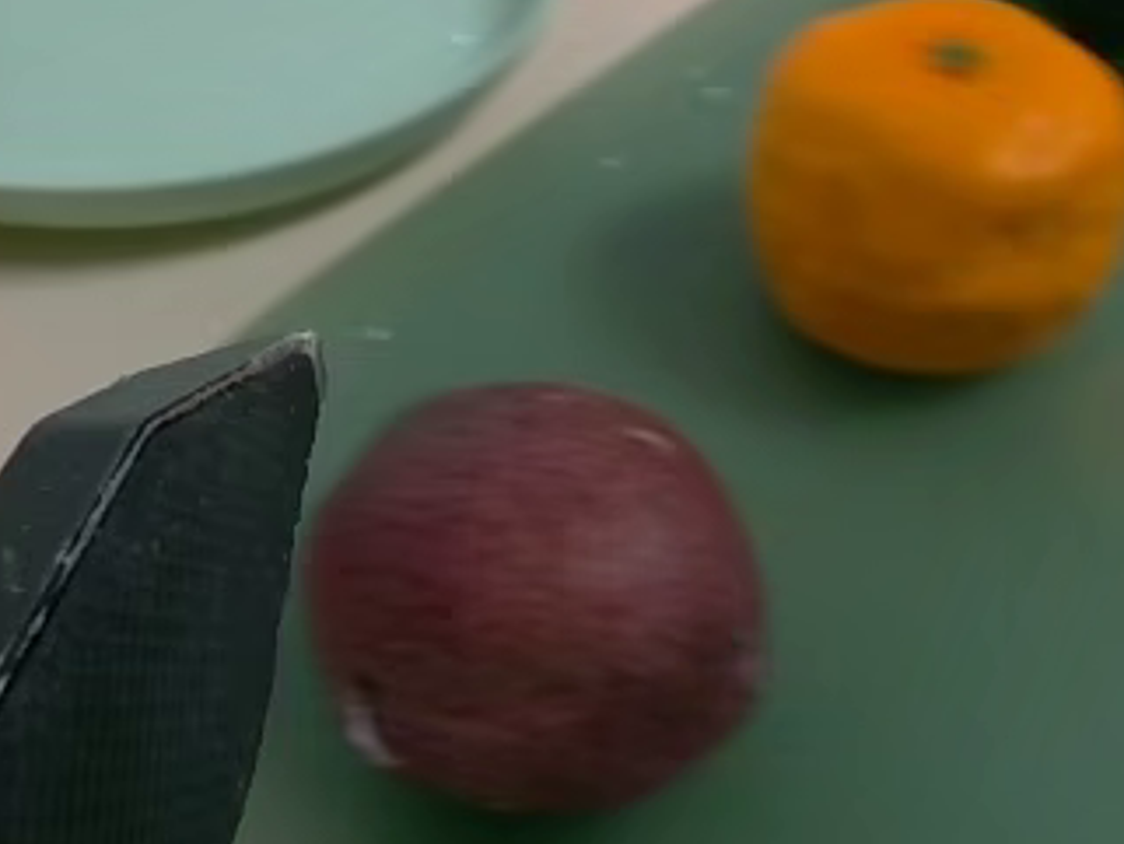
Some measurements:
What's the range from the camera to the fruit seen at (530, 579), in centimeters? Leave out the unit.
15.8
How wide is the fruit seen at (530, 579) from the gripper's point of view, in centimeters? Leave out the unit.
5.5
